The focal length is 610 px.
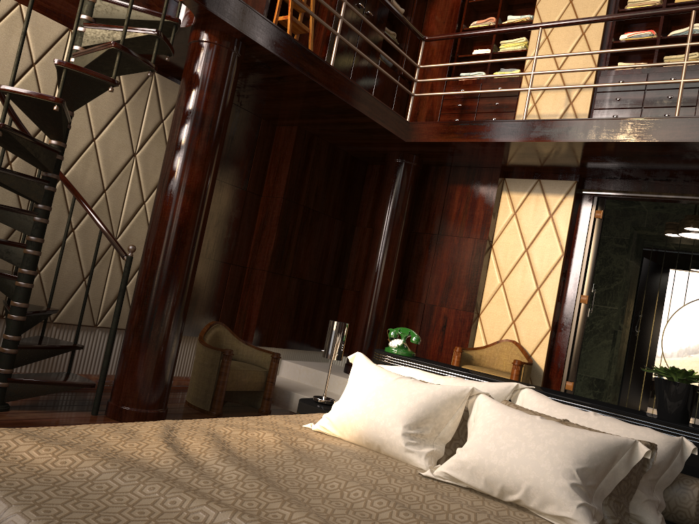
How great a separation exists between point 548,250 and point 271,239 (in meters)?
2.21

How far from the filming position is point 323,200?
17.5 ft

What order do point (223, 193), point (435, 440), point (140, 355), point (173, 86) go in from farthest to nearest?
point (223, 193), point (173, 86), point (140, 355), point (435, 440)

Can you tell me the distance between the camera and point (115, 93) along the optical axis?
3911 millimetres

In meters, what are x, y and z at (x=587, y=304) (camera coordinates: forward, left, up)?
(4.70, -1.85, -0.33)

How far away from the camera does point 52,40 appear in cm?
356

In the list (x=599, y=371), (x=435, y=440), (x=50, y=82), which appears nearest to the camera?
(x=435, y=440)

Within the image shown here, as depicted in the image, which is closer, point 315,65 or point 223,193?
point 315,65

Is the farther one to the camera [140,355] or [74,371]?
[74,371]

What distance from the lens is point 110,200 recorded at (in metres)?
3.98

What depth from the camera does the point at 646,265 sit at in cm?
611

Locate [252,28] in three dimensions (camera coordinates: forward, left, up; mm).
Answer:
(3404, 547, 1311)

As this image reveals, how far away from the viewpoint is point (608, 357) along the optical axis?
5.86m

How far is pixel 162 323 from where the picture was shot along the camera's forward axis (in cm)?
329

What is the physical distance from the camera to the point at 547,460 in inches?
65.3

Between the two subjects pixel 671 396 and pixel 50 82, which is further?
pixel 50 82

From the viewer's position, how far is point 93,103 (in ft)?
12.5

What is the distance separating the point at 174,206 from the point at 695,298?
5.00 meters

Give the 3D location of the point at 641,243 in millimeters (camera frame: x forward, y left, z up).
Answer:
(6170, -2974, 191)

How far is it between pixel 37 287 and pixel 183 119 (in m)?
1.38

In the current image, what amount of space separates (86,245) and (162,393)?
119cm

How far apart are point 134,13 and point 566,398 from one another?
111 inches

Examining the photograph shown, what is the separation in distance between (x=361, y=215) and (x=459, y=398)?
3.87 meters
